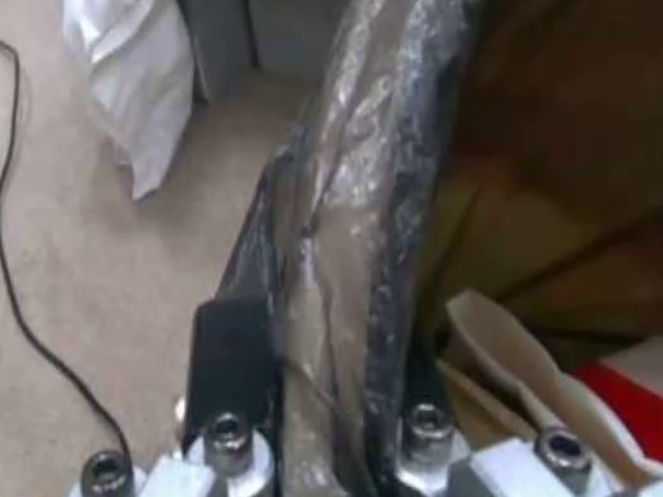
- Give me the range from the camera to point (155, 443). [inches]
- 23.5 inches
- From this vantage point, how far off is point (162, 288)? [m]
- 0.697 meters
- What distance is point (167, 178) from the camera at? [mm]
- 791 millimeters
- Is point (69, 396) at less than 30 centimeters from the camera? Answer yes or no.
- no
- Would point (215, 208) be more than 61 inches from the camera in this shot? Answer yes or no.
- no
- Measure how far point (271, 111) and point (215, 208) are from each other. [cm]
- 15.3 centimeters
